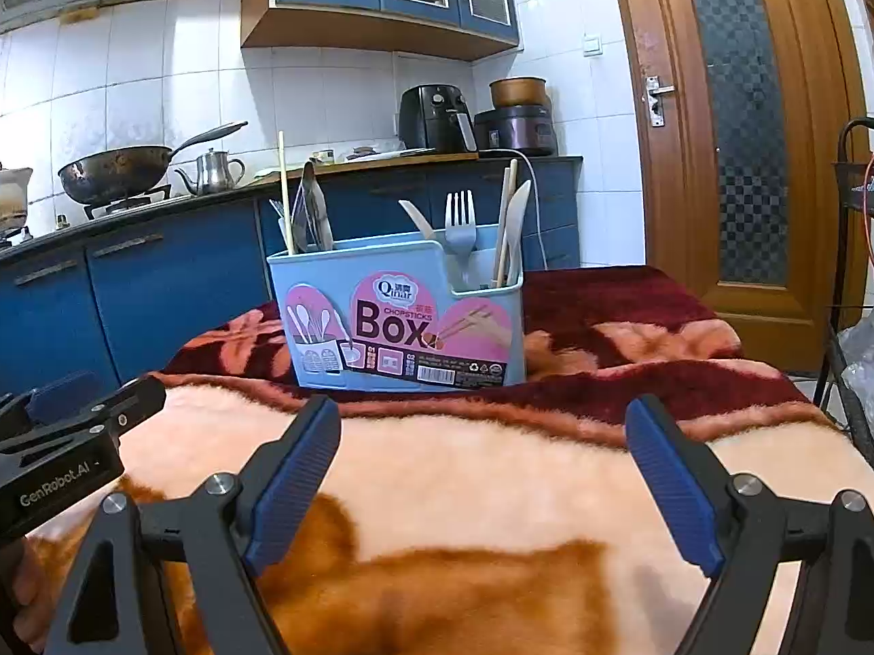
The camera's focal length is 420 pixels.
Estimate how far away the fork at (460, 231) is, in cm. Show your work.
Real size: about 5.7 cm
Edge pixels: (460, 191), (460, 260)
Size in pixels = 260 - 191 = 69 px
Distance from the camera = focal length * real size / size in pixels = 420 * 5.7 / 69 = 34.7 cm
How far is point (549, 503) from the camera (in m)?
0.169
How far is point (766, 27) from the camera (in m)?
0.926
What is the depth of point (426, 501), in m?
0.180
